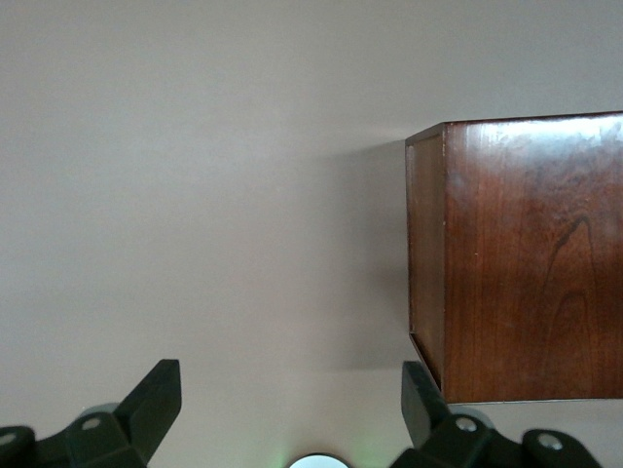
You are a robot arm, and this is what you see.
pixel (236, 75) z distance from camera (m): 0.618
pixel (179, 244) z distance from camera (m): 0.668
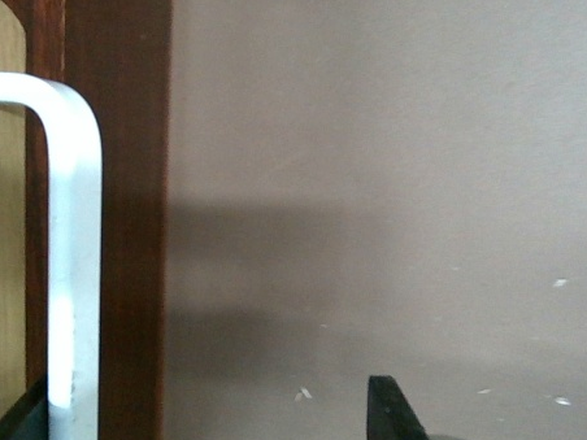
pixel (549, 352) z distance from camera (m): 0.240
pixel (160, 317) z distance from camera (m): 0.287
